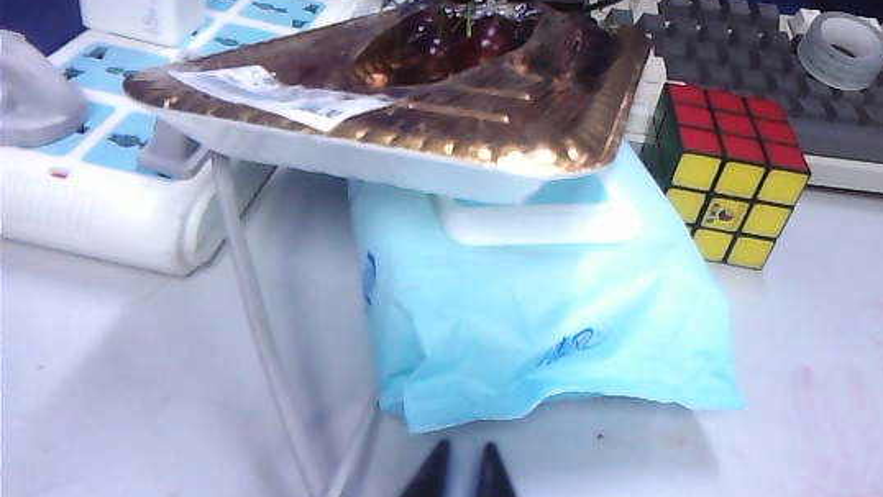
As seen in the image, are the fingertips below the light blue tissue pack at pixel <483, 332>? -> Yes.
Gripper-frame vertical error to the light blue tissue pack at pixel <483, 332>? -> 7.4 cm down.
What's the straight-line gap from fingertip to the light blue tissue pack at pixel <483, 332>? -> About 12.5 cm.
